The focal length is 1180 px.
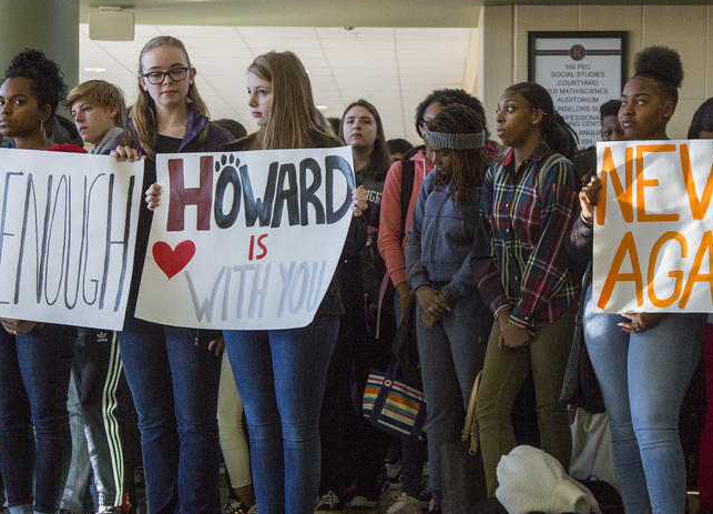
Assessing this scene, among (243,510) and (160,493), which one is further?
(243,510)

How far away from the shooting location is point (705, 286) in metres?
3.36

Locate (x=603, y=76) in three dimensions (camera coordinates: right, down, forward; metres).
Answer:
(1.44, -1.05, 6.91)

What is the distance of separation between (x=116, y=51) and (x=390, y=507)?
730 centimetres

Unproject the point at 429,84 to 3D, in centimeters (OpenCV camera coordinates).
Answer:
(81, -190, 1306)

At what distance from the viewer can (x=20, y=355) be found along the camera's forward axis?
3.62 m

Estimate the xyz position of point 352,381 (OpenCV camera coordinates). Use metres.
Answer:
(-0.02, 0.51, 4.83)

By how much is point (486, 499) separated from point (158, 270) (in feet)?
4.20

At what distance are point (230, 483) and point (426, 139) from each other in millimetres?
1594

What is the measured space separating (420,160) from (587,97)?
2.87m

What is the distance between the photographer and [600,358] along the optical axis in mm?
3488

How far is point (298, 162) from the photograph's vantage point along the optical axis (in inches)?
136

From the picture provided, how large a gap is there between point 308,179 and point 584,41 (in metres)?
3.91

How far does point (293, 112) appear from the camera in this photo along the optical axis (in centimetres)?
347

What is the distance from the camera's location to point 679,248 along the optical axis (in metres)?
3.43

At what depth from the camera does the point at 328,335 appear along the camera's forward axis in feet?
11.2

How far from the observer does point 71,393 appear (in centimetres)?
429

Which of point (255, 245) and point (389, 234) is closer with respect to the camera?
point (255, 245)

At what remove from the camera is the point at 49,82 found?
3781 mm

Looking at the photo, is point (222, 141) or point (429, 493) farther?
point (429, 493)

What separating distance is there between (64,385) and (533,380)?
58.7 inches
